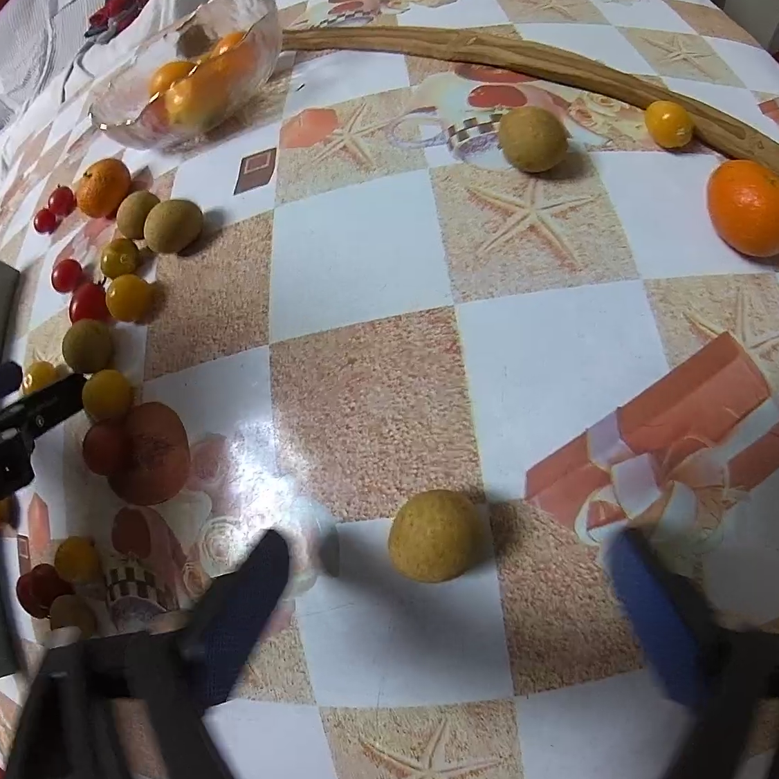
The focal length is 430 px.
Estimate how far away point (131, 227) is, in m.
0.142
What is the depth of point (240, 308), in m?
0.144
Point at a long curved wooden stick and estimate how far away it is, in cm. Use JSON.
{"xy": [575, 68], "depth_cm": 14.3}
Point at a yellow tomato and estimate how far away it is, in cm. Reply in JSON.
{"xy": [669, 124], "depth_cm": 12.7}
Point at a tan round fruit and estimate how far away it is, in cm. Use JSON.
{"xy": [436, 535], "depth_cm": 10.1}
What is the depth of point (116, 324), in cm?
15.2
